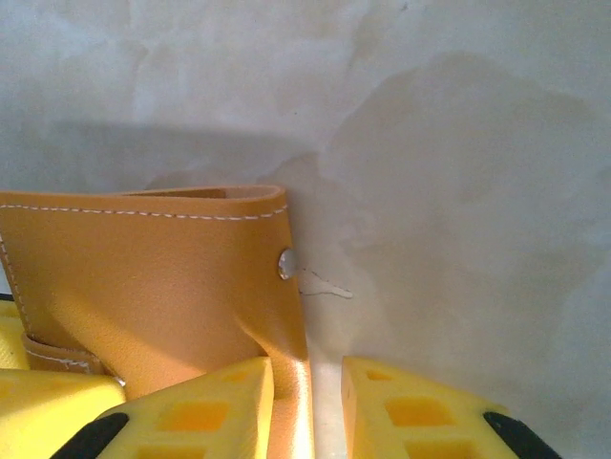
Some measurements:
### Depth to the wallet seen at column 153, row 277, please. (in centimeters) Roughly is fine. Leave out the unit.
9

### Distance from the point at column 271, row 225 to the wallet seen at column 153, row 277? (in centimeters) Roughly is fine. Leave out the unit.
3

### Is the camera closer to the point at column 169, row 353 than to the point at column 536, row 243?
no

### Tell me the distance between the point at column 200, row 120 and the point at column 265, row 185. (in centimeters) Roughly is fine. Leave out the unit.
2

